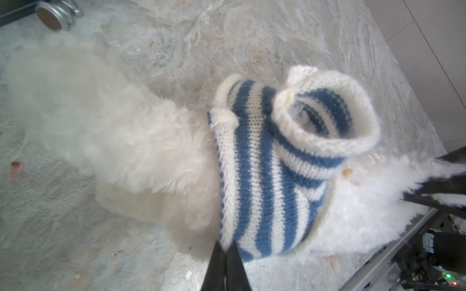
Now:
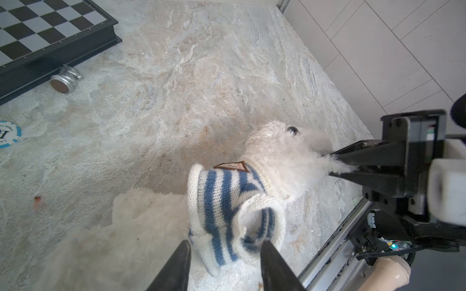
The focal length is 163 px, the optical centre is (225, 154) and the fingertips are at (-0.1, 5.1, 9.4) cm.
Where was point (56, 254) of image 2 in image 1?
[36, 239]
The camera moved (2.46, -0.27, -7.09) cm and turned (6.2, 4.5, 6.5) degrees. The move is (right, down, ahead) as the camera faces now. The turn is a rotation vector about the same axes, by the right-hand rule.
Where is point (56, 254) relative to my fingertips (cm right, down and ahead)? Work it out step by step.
In image 1: (36, 239)
Lens distortion: small
Corrected for the turn = (36, 239) rotated by (-6.2, -4.5, -6.5) degrees = (0, 300)
Disparity in x = 0 - 56 = -56 px
Pixels from centre = 0 - 225 = -225 px
Depth = (focal length · move right - pixels from centre · move ahead) / disparity = (163 · 2.46 - (-225) · (-7.09)) / (-56) = (400.98 - 1595.25) / (-56) = -1194.27 / (-56) = 21.3 cm
Right of the camera ≈ -22.2 cm
Down from the camera ≈ 12.1 cm
Offset = (right, down, depth) - fingertips = (-22.2, 12.1, 21.3) - (-0.1, 5.1, 9.4) = (-22.1, 7.0, 11.9) cm
Between the fingers? no
